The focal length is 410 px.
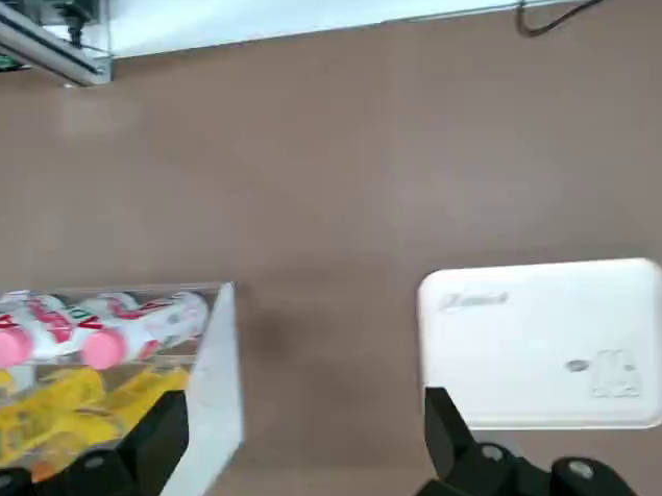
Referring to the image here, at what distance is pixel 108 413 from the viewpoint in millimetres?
415

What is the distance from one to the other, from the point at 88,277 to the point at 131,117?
0.841 ft

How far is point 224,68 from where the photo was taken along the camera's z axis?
0.584 m

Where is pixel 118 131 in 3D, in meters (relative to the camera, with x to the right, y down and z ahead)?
(-0.323, -0.177, 0.610)

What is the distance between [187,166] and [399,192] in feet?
1.028

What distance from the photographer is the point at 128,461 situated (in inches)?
4.10

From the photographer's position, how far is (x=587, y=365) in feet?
1.731

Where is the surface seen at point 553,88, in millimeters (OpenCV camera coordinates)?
(290, -209, 524)

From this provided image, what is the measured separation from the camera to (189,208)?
59.8 centimetres

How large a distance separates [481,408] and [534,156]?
1.139 feet

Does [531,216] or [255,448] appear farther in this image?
[255,448]

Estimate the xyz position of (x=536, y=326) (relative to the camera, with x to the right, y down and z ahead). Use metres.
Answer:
(0.274, 0.105, 0.535)

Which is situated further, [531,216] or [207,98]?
[207,98]

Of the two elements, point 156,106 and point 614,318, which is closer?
point 614,318

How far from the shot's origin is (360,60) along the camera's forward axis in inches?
21.93

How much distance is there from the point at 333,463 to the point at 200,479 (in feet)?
0.639

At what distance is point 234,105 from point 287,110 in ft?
0.261

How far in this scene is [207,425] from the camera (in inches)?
19.43

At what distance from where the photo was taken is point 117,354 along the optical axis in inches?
16.22

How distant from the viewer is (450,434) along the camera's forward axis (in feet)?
0.346

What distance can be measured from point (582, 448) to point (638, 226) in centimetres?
30.3
